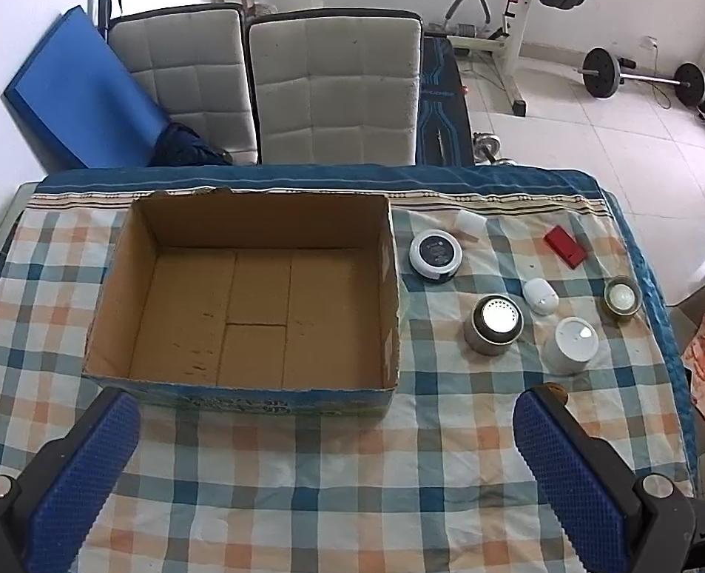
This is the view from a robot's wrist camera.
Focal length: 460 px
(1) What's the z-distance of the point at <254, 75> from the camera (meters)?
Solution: 0.925 meters.
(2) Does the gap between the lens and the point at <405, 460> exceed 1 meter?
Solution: Nope.
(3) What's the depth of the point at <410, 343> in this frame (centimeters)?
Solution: 57.9 centimeters.
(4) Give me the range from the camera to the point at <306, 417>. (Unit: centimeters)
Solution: 52.0 centimeters.
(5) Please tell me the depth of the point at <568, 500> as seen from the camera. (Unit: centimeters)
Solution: 8.7 centimeters.
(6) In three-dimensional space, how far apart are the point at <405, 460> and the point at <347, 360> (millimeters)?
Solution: 143 millimeters.
